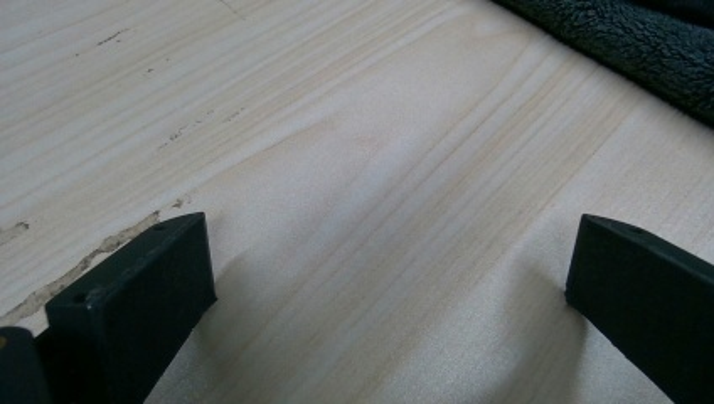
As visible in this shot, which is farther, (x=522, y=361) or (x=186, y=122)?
(x=186, y=122)

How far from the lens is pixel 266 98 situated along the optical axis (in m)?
0.127

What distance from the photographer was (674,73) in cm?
12.0

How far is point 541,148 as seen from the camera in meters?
0.116

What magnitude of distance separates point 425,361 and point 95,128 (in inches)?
4.94

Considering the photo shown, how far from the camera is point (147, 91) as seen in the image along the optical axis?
128mm

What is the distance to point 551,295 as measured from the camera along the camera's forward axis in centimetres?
9.5

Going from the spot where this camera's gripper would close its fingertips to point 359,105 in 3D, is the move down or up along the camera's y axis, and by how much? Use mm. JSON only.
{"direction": "up", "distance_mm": 40}

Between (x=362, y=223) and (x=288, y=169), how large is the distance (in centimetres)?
2.9

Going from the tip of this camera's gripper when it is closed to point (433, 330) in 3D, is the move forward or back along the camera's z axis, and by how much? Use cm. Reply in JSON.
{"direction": "back", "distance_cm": 2.1}

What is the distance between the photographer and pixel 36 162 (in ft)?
0.375

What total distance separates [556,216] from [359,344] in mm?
67

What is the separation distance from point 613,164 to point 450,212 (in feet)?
0.185

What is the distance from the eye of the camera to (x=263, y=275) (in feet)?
0.321

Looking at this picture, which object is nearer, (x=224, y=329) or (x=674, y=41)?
(x=224, y=329)

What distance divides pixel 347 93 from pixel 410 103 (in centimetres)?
2.2

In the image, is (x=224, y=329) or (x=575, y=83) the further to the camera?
(x=575, y=83)

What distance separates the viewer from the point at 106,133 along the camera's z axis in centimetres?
12.0

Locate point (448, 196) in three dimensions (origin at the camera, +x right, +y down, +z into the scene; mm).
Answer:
(28, -2, 109)

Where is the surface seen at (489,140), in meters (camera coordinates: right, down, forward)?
(0.043, -0.020, 0.118)

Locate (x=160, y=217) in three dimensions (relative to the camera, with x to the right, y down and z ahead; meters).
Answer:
(-0.057, 0.005, 0.105)

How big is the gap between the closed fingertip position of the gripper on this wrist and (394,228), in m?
0.008

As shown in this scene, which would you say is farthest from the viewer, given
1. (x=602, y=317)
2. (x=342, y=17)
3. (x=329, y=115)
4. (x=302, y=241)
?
(x=342, y=17)

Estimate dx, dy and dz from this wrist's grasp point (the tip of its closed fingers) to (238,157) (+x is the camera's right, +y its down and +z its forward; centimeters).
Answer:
(-4.8, -2.1, 0.3)

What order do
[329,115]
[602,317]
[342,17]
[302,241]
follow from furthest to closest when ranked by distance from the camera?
[342,17] > [329,115] > [302,241] > [602,317]

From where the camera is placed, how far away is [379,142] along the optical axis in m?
0.118

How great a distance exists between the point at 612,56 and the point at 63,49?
20.4cm
